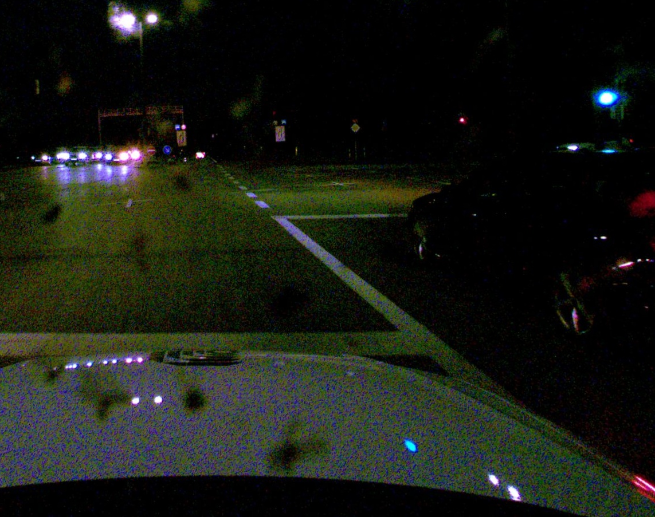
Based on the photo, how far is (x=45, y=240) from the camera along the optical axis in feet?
28.3

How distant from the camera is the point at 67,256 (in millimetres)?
7442

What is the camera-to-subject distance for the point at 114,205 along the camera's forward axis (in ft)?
46.0

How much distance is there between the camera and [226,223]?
10.9m

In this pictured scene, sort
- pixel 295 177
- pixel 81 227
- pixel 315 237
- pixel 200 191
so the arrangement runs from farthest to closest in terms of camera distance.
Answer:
1. pixel 295 177
2. pixel 200 191
3. pixel 81 227
4. pixel 315 237

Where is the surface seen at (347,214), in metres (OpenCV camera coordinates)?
(0.43, -0.91, 12.36)

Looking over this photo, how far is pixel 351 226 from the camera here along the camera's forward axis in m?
10.7

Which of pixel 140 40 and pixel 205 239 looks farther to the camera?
pixel 140 40

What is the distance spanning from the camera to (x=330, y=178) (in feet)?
79.8

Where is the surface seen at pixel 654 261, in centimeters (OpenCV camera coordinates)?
(202, -3, 425)

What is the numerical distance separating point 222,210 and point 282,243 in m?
4.63

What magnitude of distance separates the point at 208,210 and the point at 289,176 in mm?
14319

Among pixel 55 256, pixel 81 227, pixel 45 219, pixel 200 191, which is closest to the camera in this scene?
pixel 55 256

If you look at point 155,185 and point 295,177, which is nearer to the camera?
point 155,185

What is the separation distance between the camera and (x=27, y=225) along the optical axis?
33.3ft

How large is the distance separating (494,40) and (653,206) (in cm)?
5847

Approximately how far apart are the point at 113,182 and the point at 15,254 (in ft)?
53.0

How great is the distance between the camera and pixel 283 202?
14709 mm

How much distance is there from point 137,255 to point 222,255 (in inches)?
47.3

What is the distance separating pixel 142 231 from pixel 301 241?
2.94 m

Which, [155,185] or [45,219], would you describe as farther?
[155,185]

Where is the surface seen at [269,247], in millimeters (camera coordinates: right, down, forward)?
(-834, -132, 8466)

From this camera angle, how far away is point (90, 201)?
1514 centimetres
